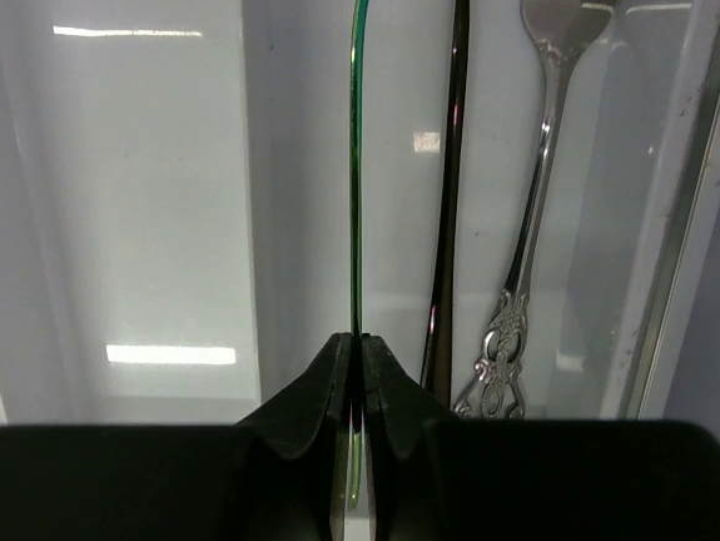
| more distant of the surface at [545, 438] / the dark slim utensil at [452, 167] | dark slim utensil at [452, 167] |
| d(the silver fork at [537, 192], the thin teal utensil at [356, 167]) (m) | 0.058 |
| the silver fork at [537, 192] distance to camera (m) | 0.156 |
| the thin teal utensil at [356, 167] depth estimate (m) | 0.154 |
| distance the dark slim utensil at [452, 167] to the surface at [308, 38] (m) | 0.057 |
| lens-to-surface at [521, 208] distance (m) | 0.159 |
